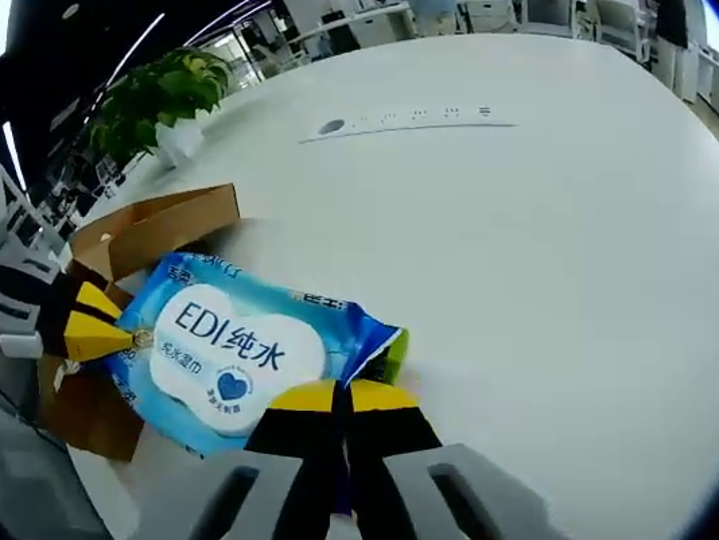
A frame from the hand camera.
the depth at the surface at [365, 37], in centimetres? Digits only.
215.8

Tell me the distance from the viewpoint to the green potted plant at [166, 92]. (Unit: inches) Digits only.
15.9

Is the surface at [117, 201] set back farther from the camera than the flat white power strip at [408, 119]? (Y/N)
Y

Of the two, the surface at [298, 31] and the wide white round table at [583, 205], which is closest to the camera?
wide white round table at [583, 205]

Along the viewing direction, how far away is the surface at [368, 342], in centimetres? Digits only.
12.8

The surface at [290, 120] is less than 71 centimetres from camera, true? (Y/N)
Y

